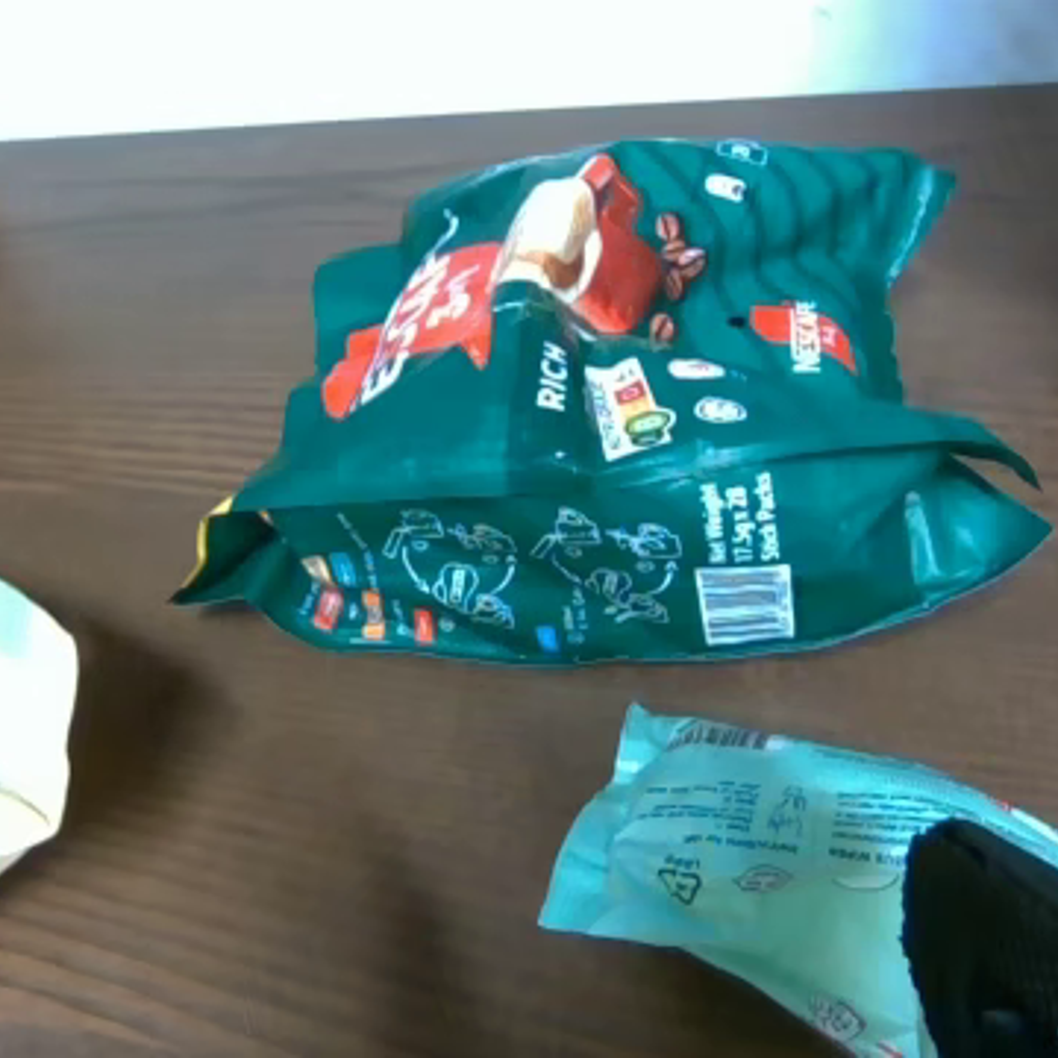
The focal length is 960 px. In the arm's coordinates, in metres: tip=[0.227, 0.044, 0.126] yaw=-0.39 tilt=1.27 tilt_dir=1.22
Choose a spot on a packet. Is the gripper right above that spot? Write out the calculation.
Packet: at (612, 465)
Spot straight below the gripper: below the image
Gap right in the image ≈ 0.035 m
Gap up in the image ≈ 0.132 m
Image right, in the arm's axes = (cos(yaw), sin(yaw)) = (cos(-0.39), sin(-0.39)) = (0.925, -0.380)
Image up, in the arm's axes = (-sin(yaw), cos(yaw)) = (0.380, 0.925)
Move = gap right × image right + gap up × image up = 0.035 × (0.925, -0.380) + 0.132 × (0.380, 0.925) = (0.083, 0.109) m
Goal = tip + move = (0.227, 0.044) + (0.083, 0.109) = (0.310, 0.153) m
Distance to move = √(0.083² + 0.109²) = 0.137 m
Lined up (within 0.02 m)? 0.137 ≥ 0.02, so no
